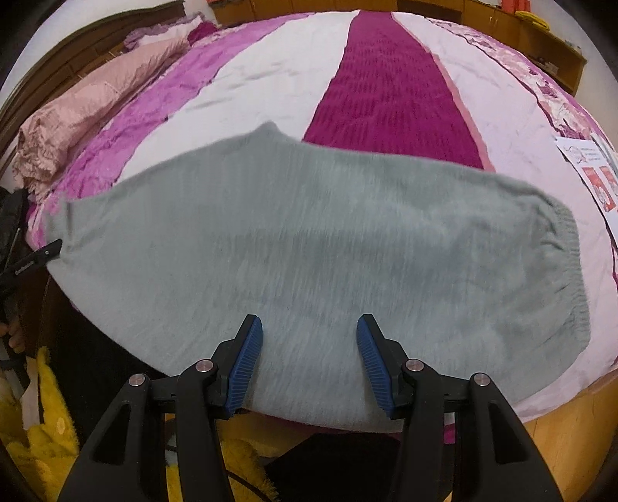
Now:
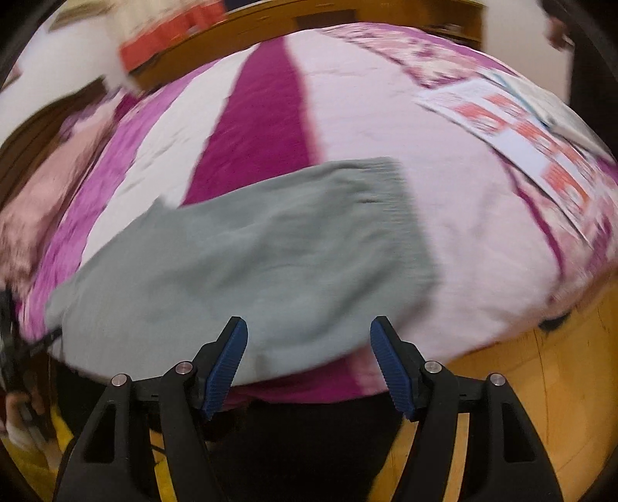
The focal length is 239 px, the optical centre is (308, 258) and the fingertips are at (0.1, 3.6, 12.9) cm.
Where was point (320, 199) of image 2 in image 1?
[521, 222]
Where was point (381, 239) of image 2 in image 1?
[559, 291]
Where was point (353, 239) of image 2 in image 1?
[542, 281]
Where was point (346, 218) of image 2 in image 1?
[537, 255]
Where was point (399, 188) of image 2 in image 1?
[576, 244]
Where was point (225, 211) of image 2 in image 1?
[388, 176]
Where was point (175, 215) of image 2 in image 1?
[300, 151]
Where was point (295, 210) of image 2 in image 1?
[493, 221]
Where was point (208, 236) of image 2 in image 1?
[361, 200]
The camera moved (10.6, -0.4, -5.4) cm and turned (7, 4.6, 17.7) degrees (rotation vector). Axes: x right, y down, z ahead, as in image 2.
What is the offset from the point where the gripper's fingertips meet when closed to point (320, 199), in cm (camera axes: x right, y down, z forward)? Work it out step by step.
Match in image 1: (521, 222)
Lens distortion: too large to triangulate
Estimated depth ≈ 18.1 cm
Right of the camera = (x − centre x) × depth ÷ focal length = (320 − 308) × 18.1 ÷ 239 = 0.9 cm
Down from the camera = (y − centre y) × depth ÷ focal length = (199 − 258) × 18.1 ÷ 239 = -4.5 cm
Offset = (right, down, depth) − fingertips = (0.9, -4.5, 18.1) − (0.1, 3.6, 12.9) = (0.8, -8.1, 5.2) cm
Would closing now pinch that exact spot? no
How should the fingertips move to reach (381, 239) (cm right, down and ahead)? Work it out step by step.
Match in image 1: (559, 291)
Lens distortion: too large to triangulate
Estimated depth ≈ 15.4 cm
Right of the camera = (x − centre x) × depth ÷ focal length = (381 − 308) × 15.4 ÷ 239 = 4.7 cm
Down from the camera = (y − centre y) × depth ÷ focal length = (239 − 258) × 15.4 ÷ 239 = -1.2 cm
Offset = (right, down, depth) − fingertips = (4.7, -1.2, 15.4) − (0.1, 3.6, 12.9) = (4.6, -4.8, 2.5) cm
Would closing now pinch that exact spot? no
